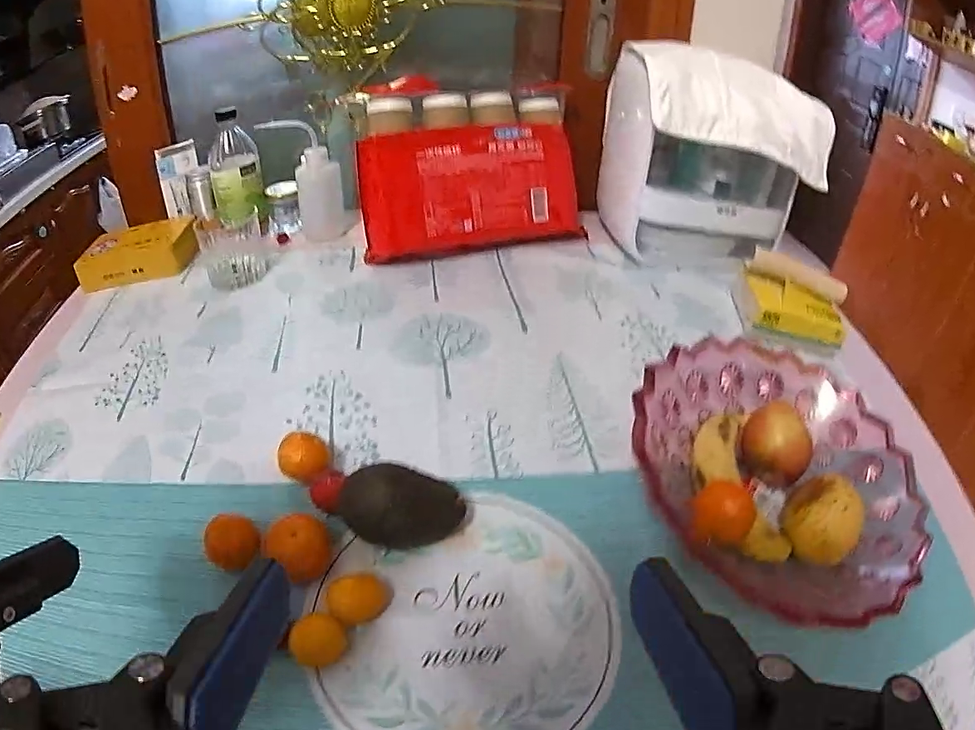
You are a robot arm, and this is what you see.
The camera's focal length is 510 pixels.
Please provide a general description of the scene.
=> The photo shows a table with a tree-patterned covering, on which several orange fruits, a small red item and a dark avocado are grouped to the left of centre. A pink-tinted bowl on the right holds more fruit, while a red package, bottles and a white cloth-draped appliance stand towards the back. Dark gripper parts are visible along the lower edge, and wooden cabinetry and doors surround the table.
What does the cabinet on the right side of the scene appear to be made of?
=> Reddish-brown wood
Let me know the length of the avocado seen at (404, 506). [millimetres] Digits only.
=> 81
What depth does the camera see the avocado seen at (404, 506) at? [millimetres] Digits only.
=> 313
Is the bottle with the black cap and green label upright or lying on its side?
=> Upright
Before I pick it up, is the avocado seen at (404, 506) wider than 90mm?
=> Nope
